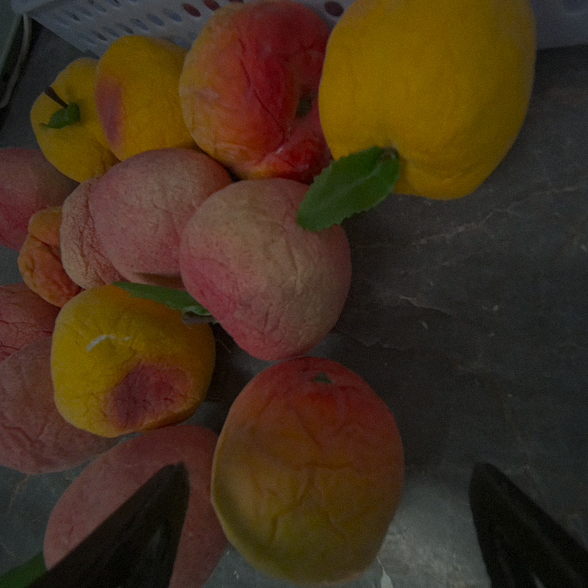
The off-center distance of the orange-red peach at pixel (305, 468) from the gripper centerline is 0.7 cm left.
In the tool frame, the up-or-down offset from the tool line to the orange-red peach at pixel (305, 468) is 0.7 cm up.
